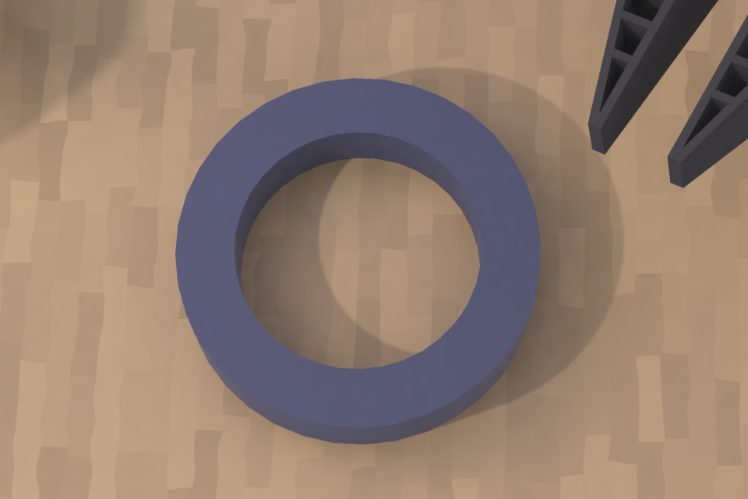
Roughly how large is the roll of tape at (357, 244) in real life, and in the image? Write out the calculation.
Real span ≈ 11.4 cm
Edges: (348, 443), (366, 79)
Apparent span = √((366 − 348)² + (443 − 79)²) = 364 px
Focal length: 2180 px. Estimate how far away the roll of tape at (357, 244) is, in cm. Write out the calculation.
Depth = focal length × real span / apparent span = 2180 × 11.4 / 364 = 68.3 cm
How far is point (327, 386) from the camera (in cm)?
65.6
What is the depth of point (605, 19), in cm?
71.4
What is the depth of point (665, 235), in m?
0.692
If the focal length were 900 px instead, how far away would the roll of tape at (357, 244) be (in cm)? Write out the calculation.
Depth = focal length × real span / apparent span = 900 × 11.4 / 364 = 28.2 cm
